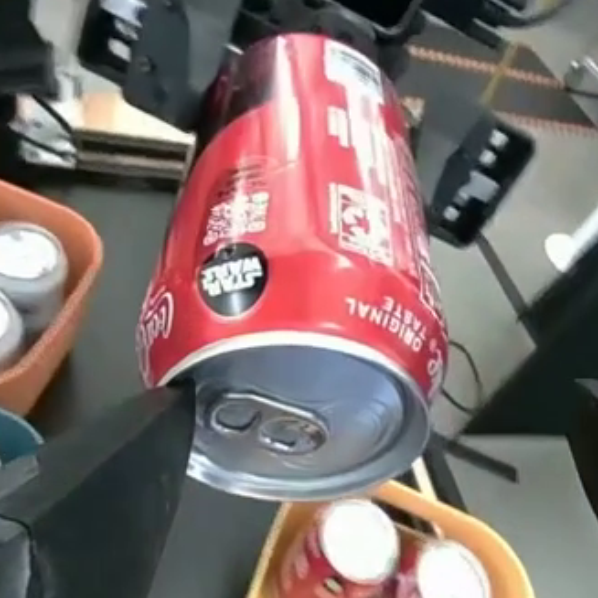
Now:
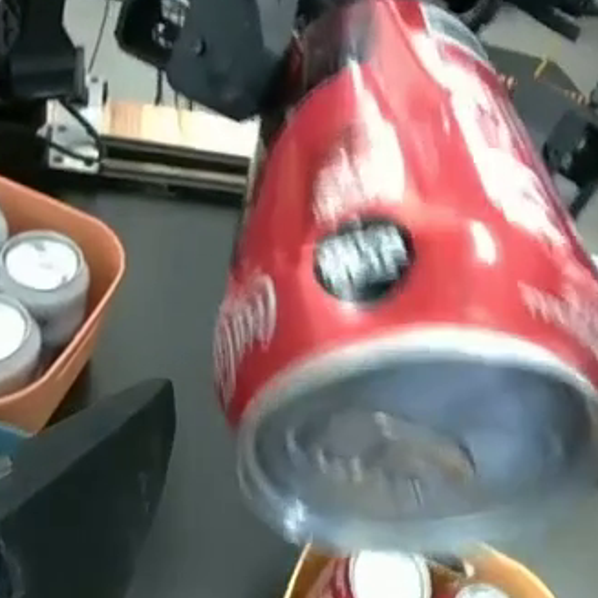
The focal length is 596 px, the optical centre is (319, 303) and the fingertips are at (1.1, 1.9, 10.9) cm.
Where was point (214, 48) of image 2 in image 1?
[160, 68]
